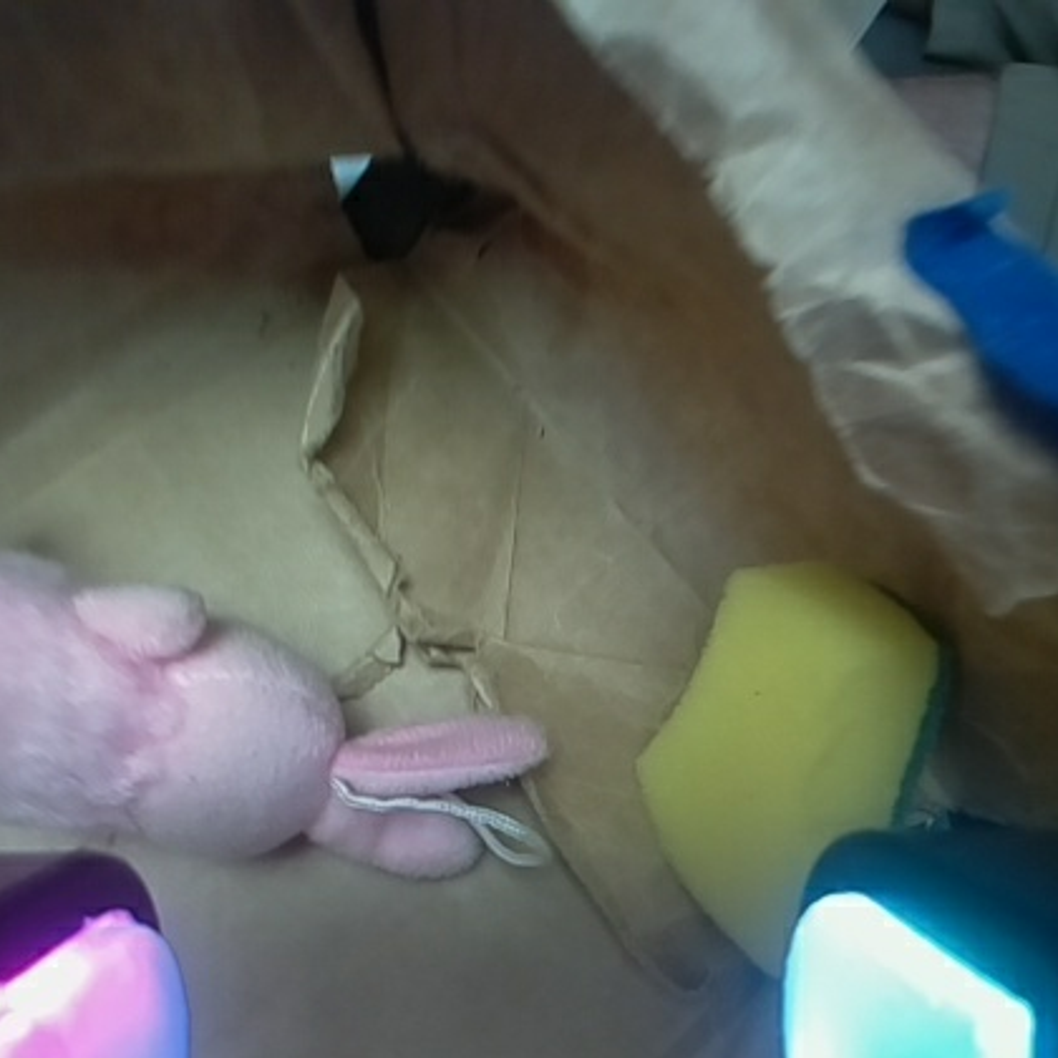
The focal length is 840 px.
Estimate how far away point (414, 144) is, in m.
0.114
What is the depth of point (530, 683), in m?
0.156
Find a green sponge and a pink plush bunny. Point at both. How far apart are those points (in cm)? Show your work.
Green sponge: at (799, 729), depth ≈ 12.0 cm
Pink plush bunny: at (61, 704), depth ≈ 10.5 cm
Gap in the image plane ≈ 10.0 cm
Depth gap = 12.0 − 10.5 = 1.5 cm
Straight-line distance = √(gap in the image plane² + depth gap²) = √(10.0² + 1.5²) = 10.1 cm
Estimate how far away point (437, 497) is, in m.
0.159
